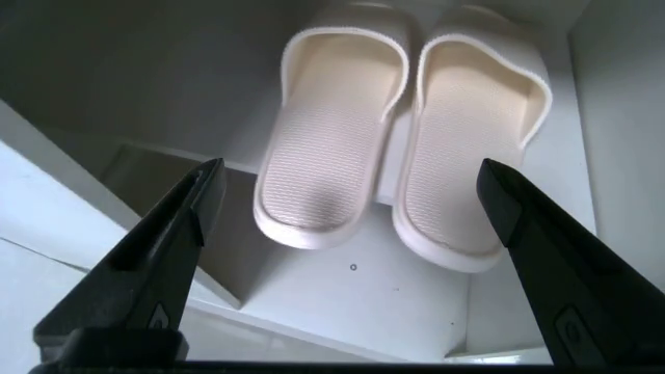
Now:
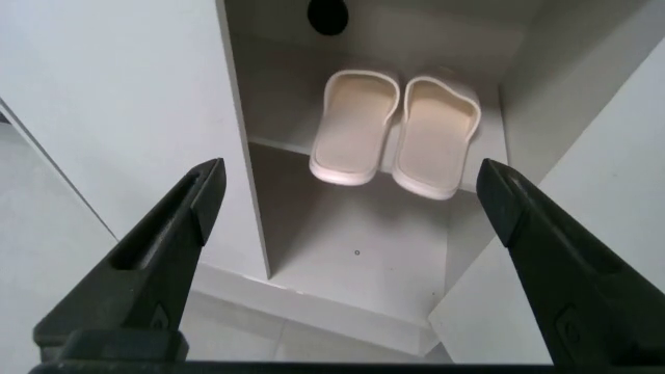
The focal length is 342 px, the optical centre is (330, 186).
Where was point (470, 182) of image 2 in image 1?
hidden
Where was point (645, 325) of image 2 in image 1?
on the gripper
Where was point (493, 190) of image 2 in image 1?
on the gripper
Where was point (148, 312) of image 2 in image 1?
on the gripper
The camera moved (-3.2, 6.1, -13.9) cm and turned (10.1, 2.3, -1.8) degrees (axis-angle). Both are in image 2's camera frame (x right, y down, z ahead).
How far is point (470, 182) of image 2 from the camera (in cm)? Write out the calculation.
Match in image 1: hidden, so can't triangulate
Depth ≈ 32.3 cm
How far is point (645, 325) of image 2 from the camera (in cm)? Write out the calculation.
Match in image 1: it moves with the camera, so can't triangulate
Depth ≈ 6.3 cm
